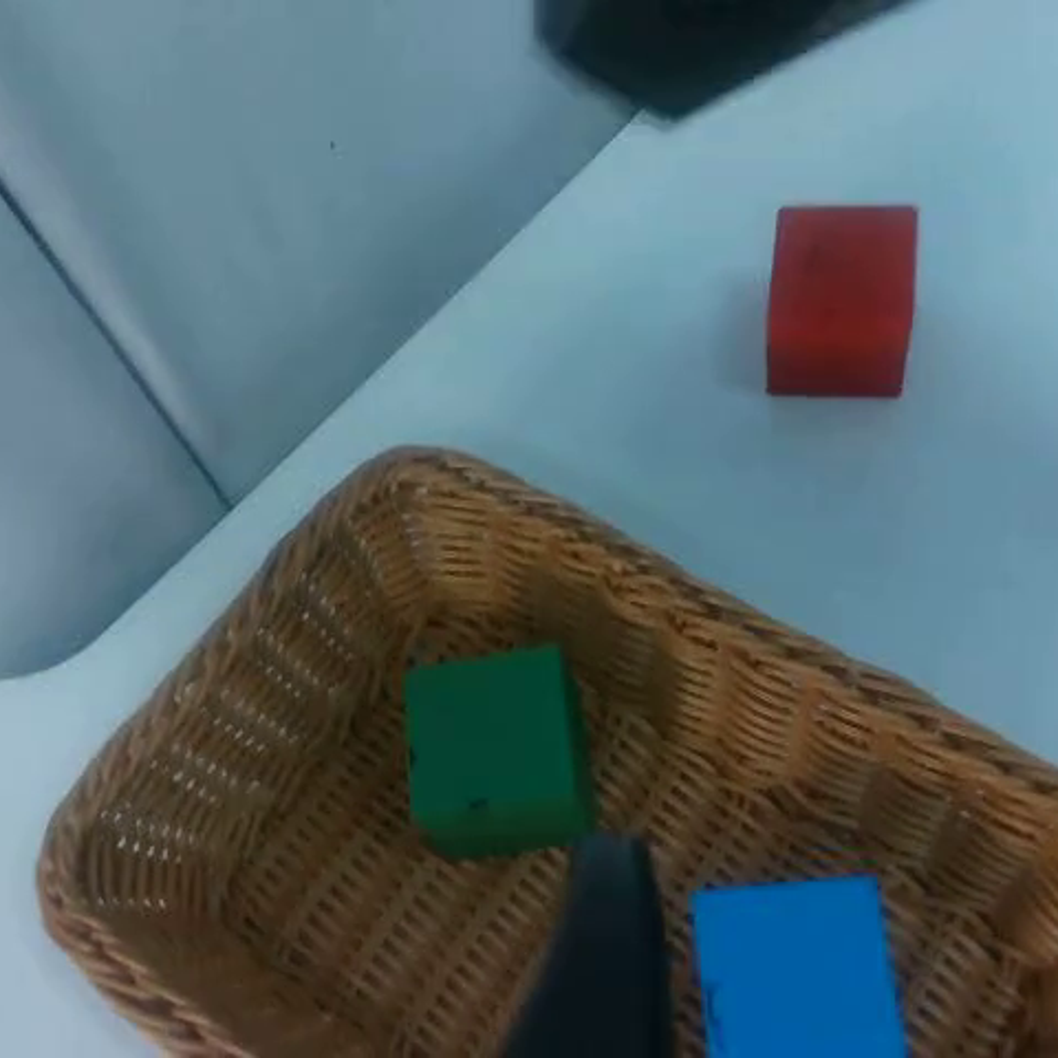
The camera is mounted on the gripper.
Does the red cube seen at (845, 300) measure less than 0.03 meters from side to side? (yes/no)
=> no
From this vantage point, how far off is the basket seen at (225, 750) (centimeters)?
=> That's 44.2 centimeters.
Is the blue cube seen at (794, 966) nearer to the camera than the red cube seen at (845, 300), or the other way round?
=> The blue cube is nearer the lens.
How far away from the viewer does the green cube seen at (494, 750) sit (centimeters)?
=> Its depth is about 39.9 centimeters.
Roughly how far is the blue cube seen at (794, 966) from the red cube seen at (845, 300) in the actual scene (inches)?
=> About 9.0 inches, straight-line.
